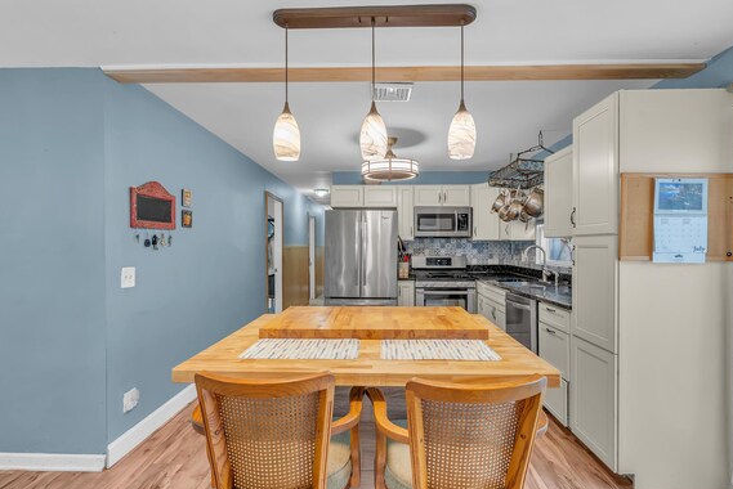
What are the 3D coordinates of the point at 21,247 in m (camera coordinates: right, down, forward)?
(-2.01, 0.02, 2.29)

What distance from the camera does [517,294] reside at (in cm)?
334

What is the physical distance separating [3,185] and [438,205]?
4.03 meters

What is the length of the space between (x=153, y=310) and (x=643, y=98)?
128 inches

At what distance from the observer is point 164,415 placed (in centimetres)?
283

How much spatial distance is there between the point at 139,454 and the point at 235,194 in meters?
2.53

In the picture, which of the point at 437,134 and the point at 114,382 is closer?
the point at 114,382

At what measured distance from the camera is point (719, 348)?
6.43 feet

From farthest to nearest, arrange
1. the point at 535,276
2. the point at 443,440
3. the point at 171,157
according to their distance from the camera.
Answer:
the point at 535,276
the point at 171,157
the point at 443,440

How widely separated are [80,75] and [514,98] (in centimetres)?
276

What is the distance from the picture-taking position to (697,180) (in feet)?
6.47

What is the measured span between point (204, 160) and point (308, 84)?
4.65 ft

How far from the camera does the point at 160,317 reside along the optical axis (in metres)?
2.78

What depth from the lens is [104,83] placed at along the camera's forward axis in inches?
91.6

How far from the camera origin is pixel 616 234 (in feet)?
6.72

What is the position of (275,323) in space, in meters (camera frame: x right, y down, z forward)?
(-0.45, 0.39, 1.92)

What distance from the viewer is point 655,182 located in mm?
2005

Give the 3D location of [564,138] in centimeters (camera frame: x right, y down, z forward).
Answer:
(191, -102, 373)

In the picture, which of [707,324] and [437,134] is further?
[437,134]

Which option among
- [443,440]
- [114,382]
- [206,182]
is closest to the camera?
[443,440]

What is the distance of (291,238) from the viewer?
6700 mm

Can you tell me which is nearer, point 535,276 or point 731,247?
point 731,247

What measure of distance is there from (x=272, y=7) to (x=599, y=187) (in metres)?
1.95
